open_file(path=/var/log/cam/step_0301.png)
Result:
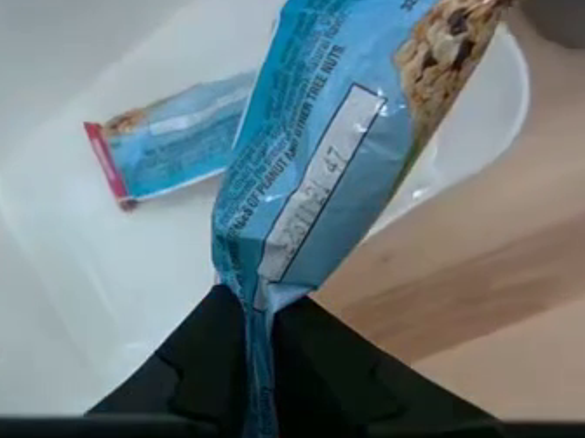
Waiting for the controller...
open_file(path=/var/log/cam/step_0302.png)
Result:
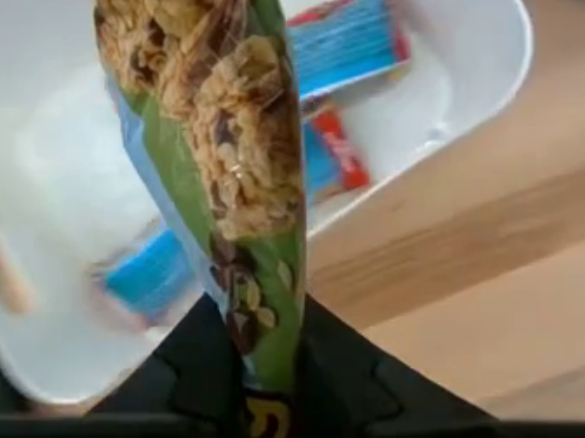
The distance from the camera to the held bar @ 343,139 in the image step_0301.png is 8.5 centimeters.
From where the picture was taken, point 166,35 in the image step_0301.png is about 24.6 centimeters away.
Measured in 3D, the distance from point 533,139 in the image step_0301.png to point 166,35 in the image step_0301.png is 15.7 centimeters.
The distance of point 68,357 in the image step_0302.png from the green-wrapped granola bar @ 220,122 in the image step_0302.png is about 15.5 centimeters.
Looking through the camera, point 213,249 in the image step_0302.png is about 7.9 centimeters away.
